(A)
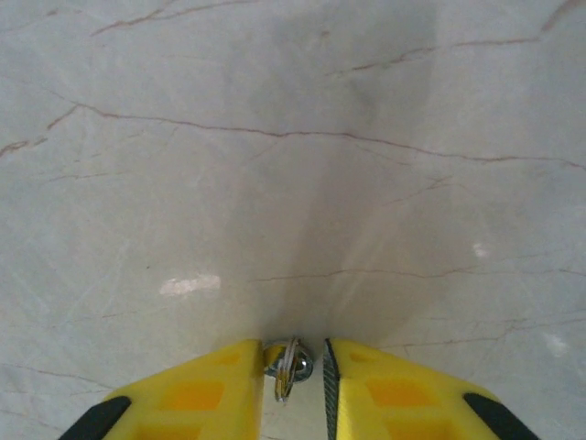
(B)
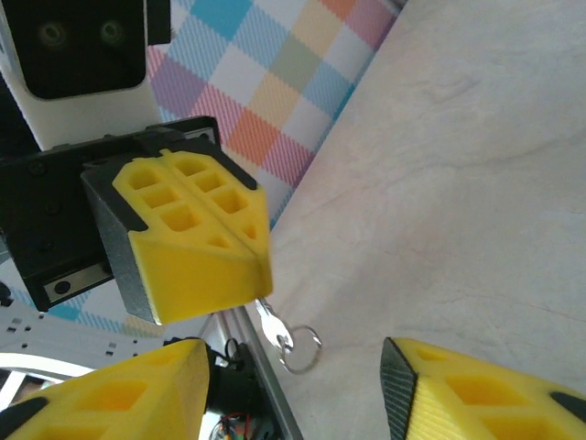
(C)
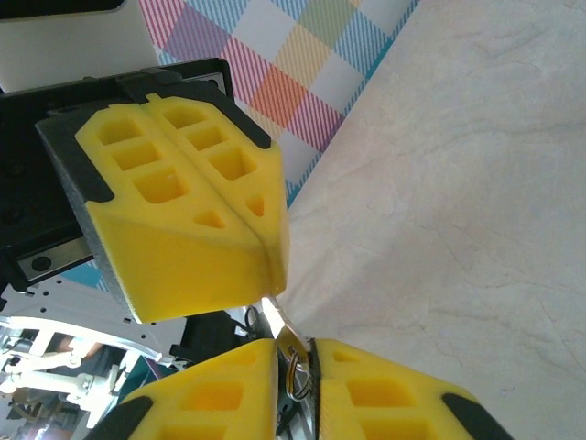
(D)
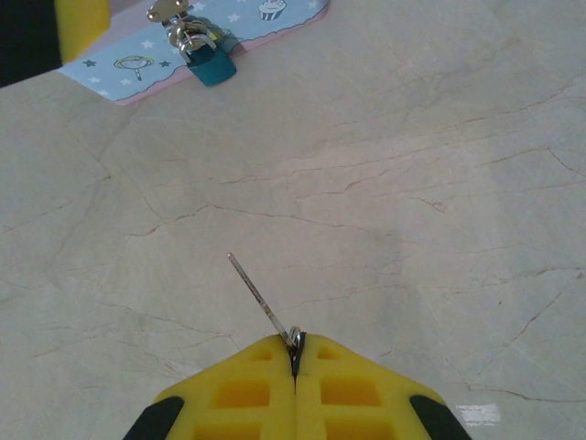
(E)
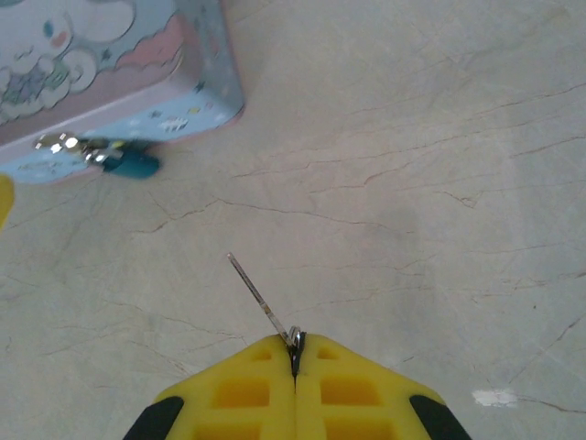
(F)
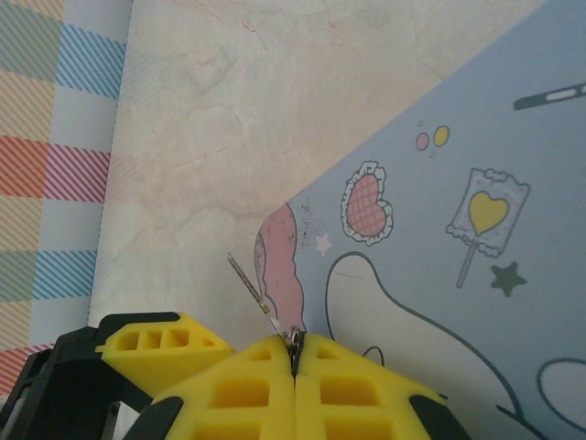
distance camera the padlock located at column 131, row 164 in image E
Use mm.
218

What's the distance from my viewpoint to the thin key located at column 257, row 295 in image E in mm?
217

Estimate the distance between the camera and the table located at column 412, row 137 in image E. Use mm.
198

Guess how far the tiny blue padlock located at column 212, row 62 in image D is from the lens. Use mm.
223

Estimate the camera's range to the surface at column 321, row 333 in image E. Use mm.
209

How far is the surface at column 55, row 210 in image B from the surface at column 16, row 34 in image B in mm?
59

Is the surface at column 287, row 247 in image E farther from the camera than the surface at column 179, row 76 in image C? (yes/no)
yes

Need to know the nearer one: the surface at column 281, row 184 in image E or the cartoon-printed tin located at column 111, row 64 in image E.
cartoon-printed tin located at column 111, row 64 in image E

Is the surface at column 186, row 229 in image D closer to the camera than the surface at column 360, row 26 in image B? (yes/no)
yes

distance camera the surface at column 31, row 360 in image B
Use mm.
396

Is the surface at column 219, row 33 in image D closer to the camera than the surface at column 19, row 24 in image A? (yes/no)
no

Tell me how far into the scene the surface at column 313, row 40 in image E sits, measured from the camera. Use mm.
213

